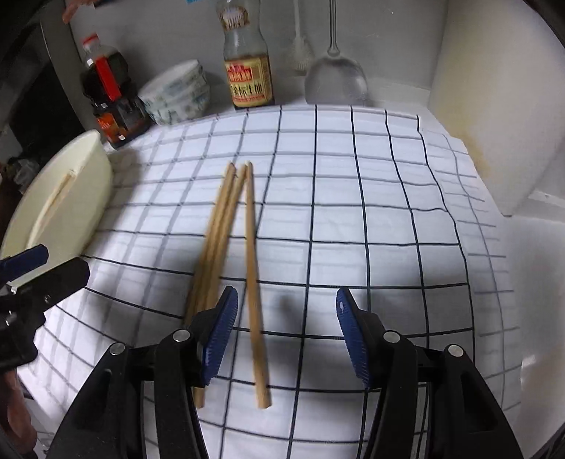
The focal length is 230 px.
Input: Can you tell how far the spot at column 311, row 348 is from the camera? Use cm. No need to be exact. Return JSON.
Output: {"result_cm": 14}
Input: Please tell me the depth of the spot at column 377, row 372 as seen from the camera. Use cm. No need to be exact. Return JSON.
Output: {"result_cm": 6}
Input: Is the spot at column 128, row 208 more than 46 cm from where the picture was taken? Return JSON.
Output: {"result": false}
